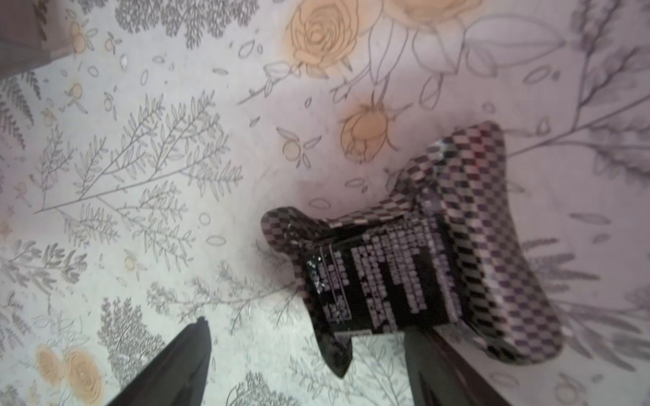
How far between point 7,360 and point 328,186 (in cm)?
31.0

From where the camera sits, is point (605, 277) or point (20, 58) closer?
point (605, 277)

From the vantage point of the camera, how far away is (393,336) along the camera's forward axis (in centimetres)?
10.6

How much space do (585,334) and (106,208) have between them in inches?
8.60

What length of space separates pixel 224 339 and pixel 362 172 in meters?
0.105

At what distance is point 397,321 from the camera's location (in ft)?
0.276

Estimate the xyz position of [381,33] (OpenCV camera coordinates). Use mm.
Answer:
(19, -56, 91)

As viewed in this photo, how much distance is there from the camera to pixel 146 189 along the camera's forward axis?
133mm

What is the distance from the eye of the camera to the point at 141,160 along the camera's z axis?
0.131 meters

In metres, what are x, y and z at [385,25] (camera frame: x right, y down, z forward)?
(0.021, -0.058, 0.091)

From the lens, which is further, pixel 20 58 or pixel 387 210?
pixel 20 58

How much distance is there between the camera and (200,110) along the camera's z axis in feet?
0.381

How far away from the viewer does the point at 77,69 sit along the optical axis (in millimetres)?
135

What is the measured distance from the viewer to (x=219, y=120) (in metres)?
0.114

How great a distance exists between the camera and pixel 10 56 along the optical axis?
117 millimetres

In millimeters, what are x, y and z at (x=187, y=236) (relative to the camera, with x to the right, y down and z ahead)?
(-71, 16, 130)

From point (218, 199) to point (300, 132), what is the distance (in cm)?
5.1

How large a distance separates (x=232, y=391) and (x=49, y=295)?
15.4 cm

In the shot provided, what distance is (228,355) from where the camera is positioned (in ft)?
0.437

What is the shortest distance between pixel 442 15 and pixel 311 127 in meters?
0.055

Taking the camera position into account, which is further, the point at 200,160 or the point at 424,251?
the point at 200,160
